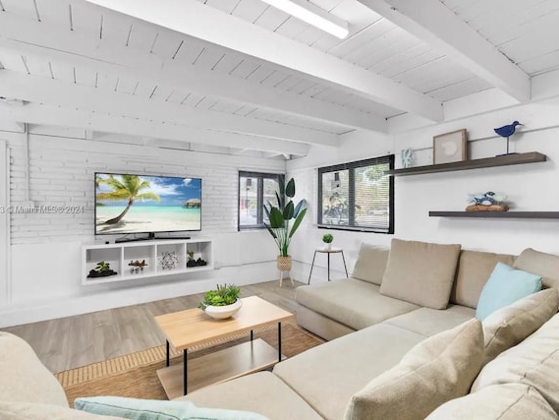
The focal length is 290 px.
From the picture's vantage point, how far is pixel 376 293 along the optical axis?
279 cm

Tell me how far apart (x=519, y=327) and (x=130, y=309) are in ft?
12.7

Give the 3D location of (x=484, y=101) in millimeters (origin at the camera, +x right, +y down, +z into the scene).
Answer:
(1919, -1011, 2739)

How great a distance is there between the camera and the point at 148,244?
3.84 metres

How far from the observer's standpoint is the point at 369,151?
3.86 metres

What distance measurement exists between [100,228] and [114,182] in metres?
0.62

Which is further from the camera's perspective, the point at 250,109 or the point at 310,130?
the point at 310,130

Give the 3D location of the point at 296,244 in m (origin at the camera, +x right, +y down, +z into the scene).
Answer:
(0.30, 0.63, 5.23)

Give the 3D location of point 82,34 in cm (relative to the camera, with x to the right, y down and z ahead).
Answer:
(-124, -110, 177)

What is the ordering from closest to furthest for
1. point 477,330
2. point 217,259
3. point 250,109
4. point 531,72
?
point 477,330 → point 531,72 → point 250,109 → point 217,259

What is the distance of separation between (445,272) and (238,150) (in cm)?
352

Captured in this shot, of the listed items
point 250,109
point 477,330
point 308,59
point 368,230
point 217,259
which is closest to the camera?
point 477,330

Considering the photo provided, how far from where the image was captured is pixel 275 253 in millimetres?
5410

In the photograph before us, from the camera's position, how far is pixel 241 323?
2148 millimetres

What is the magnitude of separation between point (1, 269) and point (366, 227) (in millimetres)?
4468

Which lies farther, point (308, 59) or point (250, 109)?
point (250, 109)

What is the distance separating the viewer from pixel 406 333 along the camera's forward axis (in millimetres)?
1959

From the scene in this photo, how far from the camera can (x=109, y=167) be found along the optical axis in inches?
153

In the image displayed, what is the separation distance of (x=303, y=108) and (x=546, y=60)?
1.88 meters

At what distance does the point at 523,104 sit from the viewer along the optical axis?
2.54 m

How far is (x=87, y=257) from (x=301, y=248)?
10.5ft

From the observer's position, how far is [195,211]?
442 cm

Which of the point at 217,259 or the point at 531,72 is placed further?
the point at 217,259
